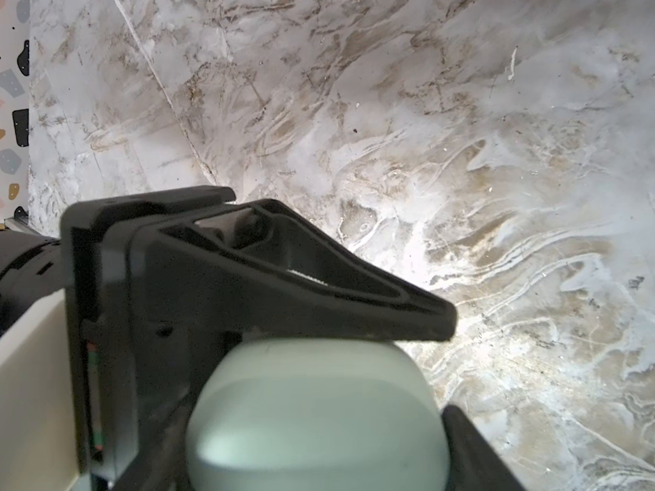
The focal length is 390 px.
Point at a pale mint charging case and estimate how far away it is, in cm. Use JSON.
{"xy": [317, 450], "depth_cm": 8.4}
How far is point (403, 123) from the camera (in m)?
0.29
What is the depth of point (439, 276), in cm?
29.2
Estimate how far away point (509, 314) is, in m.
0.27
